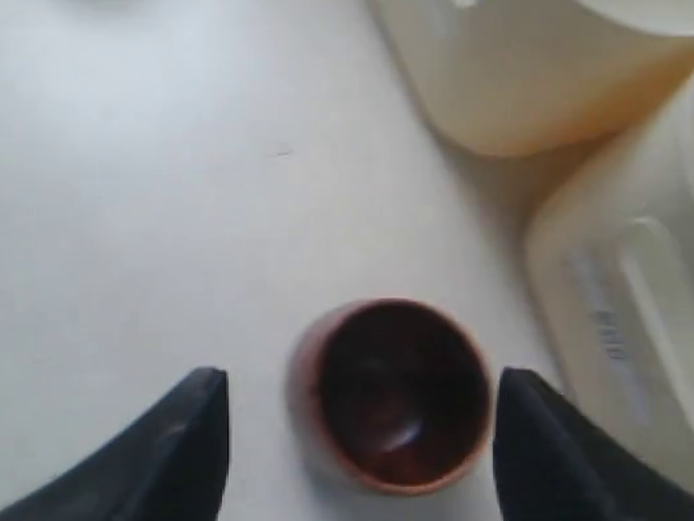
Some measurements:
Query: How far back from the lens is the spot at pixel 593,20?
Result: About 20.3 centimeters
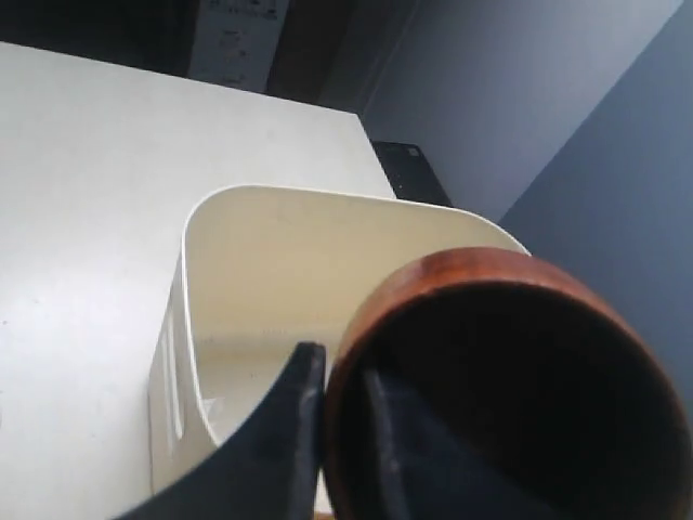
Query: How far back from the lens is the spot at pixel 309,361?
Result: About 10.4 centimeters
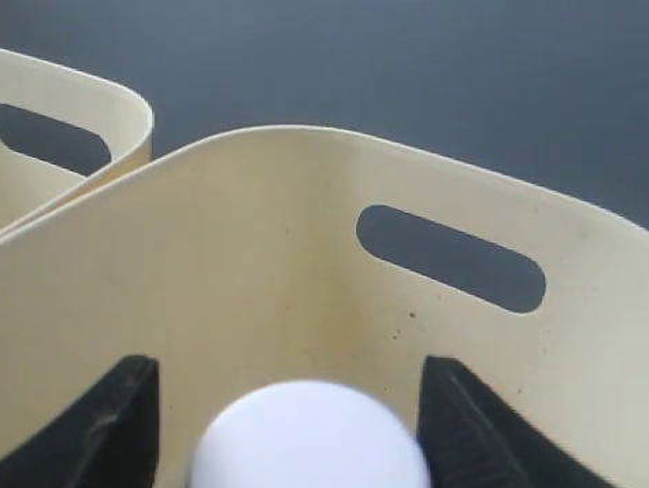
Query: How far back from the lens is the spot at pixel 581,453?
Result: About 22.2 centimeters
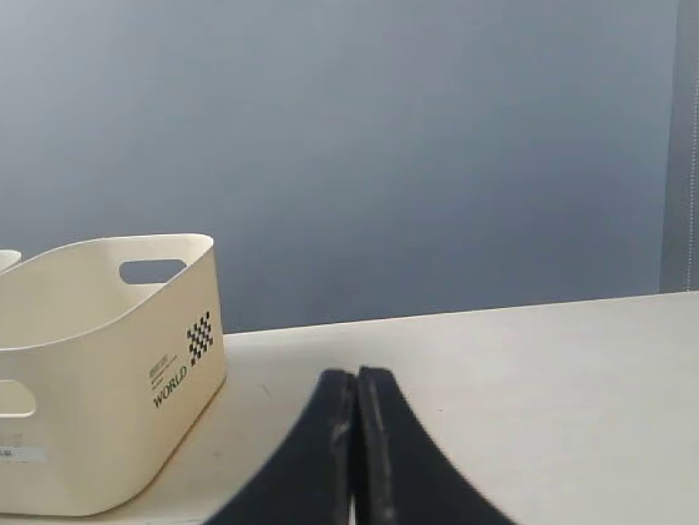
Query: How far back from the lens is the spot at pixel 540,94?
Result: About 93.6 centimeters
